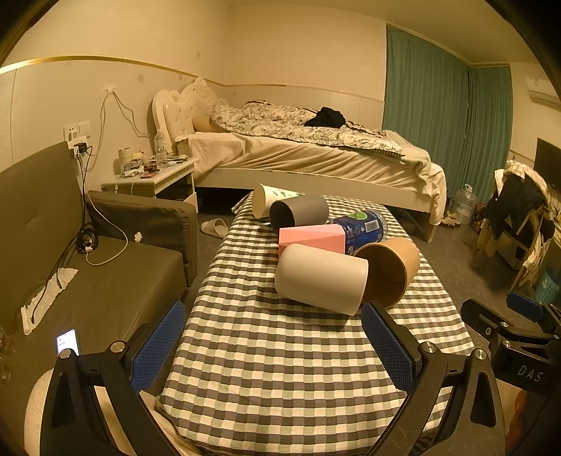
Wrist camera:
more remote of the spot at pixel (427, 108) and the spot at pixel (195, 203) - the spot at pixel (427, 108)
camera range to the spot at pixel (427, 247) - 1.34 metres
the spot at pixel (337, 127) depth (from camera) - 1.64 metres
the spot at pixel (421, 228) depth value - 1.49 metres
